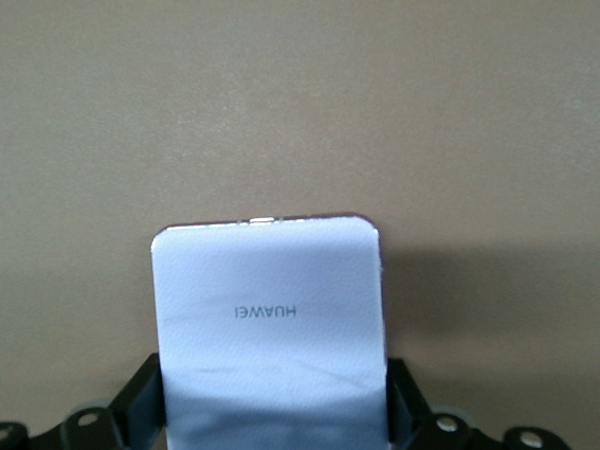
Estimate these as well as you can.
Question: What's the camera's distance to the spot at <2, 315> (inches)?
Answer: Somewhere near 6.1 inches.

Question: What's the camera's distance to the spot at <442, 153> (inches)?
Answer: Somewhere near 5.7 inches.

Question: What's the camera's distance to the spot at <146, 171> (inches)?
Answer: Somewhere near 5.9 inches.

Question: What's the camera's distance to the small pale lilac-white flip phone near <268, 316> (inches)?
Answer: Somewhere near 5.1 inches.

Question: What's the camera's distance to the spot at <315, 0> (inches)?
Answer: Somewhere near 5.7 inches.

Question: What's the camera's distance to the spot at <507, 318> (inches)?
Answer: Somewhere near 5.7 inches.

